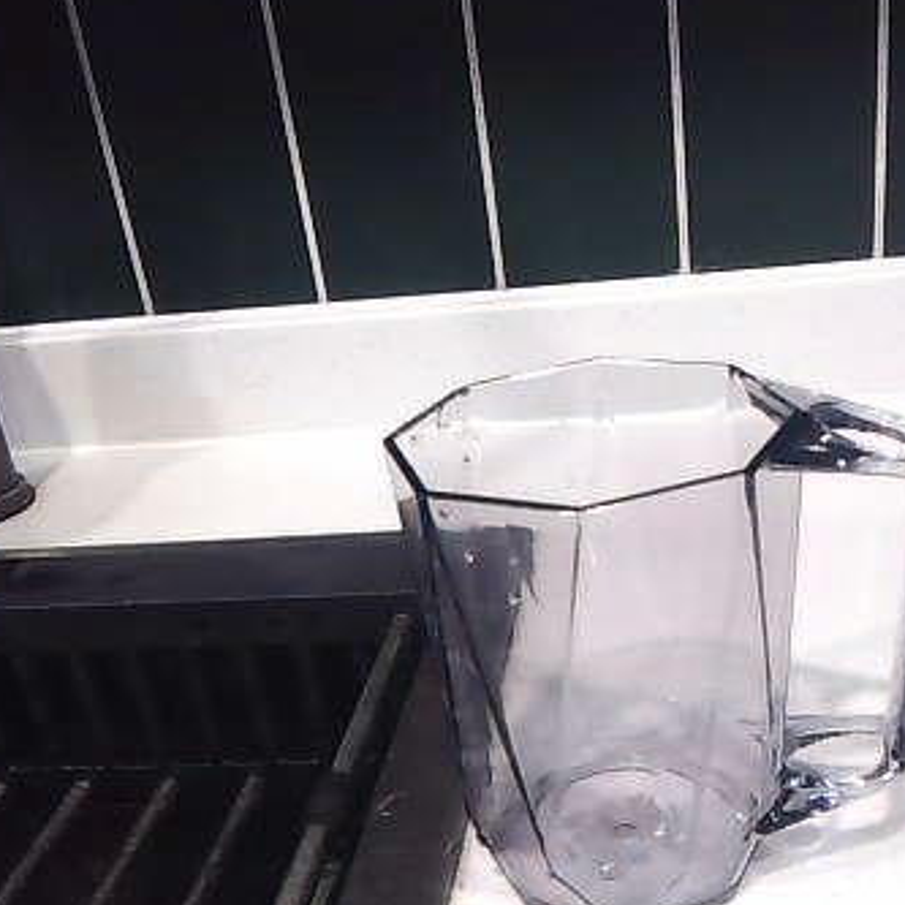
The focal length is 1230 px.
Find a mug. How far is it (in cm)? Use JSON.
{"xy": [650, 645], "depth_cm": 23.1}
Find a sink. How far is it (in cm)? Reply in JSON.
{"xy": [14, 862], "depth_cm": 40.8}
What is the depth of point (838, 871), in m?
0.27
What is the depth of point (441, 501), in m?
0.23
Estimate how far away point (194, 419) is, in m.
0.55
